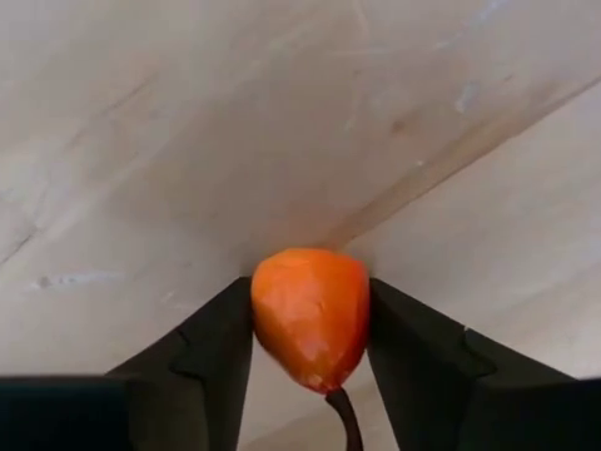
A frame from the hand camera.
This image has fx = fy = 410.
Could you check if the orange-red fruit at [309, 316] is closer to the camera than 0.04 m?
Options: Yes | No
No
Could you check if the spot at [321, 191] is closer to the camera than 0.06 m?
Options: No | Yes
No
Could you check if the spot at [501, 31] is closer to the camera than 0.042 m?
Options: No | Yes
No
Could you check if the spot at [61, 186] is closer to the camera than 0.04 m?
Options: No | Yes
No
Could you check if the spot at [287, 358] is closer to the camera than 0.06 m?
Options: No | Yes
No
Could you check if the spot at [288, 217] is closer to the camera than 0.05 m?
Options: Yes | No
No
